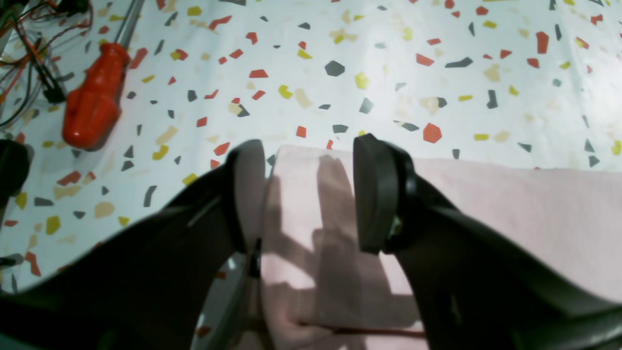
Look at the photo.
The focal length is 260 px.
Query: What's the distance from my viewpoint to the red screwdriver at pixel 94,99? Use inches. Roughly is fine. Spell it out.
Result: Seven inches
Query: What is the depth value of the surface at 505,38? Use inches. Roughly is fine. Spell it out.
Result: Eight inches
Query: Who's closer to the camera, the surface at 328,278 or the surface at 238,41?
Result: The surface at 328,278
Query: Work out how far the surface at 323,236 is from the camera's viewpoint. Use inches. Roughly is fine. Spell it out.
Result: Six inches
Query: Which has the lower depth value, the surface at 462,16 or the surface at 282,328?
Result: The surface at 282,328
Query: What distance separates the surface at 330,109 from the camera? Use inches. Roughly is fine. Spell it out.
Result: Seven inches
